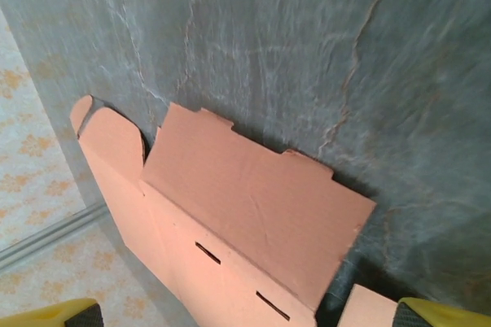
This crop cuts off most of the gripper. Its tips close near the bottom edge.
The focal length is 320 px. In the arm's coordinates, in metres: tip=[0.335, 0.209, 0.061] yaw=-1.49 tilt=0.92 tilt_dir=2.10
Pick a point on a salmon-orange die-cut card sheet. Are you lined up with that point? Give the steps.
Salmon-orange die-cut card sheet: pixel (243, 243)
Going straight down, the gripper lands at: (303, 265)
Error right in the image ≈ -0.025 m
Error up in the image ≈ -0.009 m (measured parallel to the ground, though from here the point appears above the landing spot)
Image right, in the arm's axes = (cos(yaw), sin(yaw)) = (cos(-1.49), sin(-1.49)) = (0.081, -0.997)
Image up, in the arm's axes = (-sin(yaw), cos(yaw)) = (0.997, 0.081)
Move = error right × image right + error up × image up = -0.025 × (0.081, -0.997) + (-0.009) × (0.997, 0.081) = (-0.011, 0.024) m
Target = tip + move = (0.335, 0.209) + (-0.011, 0.024) = (0.324, 0.233) m
Length of the move = √((-0.011)² + 0.024²) = 0.026 m
Lined up (within 0.02 m)? 0.026 ≥ 0.02, so no
